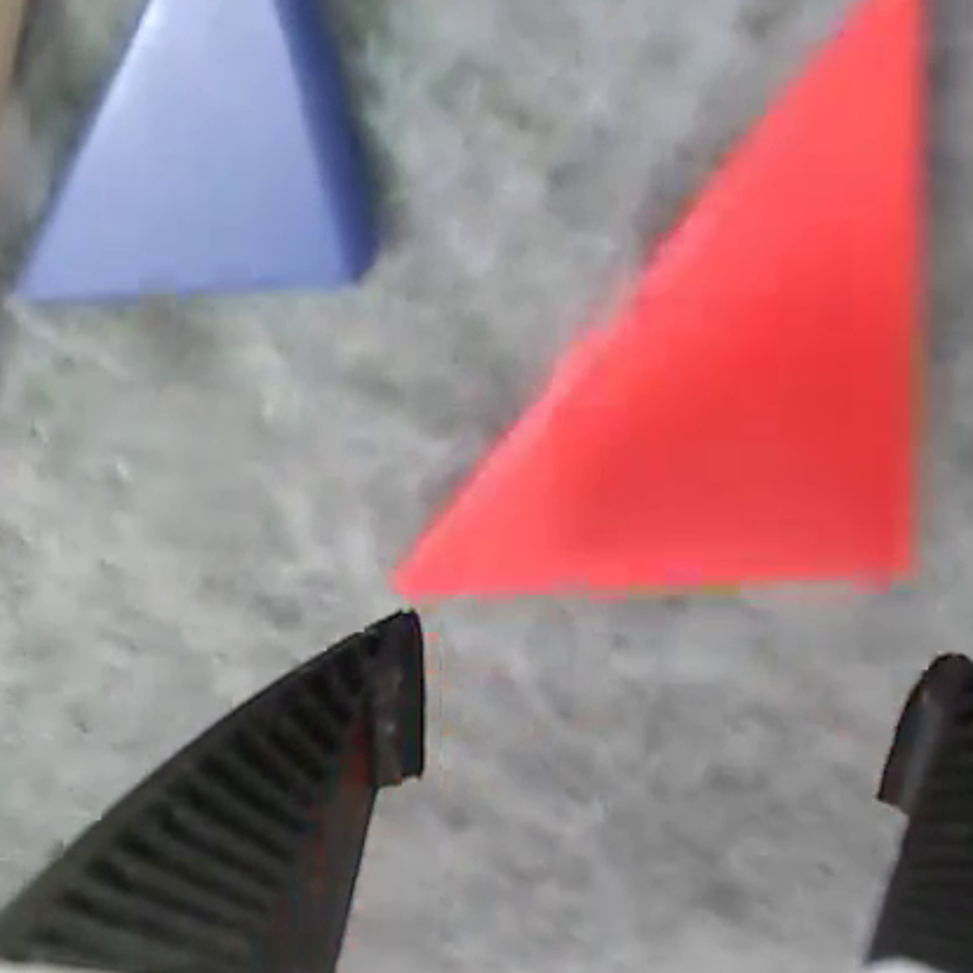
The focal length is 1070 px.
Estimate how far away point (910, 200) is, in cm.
11.0
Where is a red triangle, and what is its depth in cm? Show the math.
Location: (720, 440)
Edge pixels: (650, 273), (912, 487)
Apparent span = sqrt((912 - 650)^2 + (487 - 273)^2) = 338 px
Real span ≈ 4.2 cm
Depth = focal length * real span / apparent span = 1070 * 4.2 / 338 = 13.3 cm
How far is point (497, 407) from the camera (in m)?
0.141
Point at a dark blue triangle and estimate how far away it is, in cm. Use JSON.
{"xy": [219, 175], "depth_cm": 12.2}
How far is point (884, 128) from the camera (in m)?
0.106
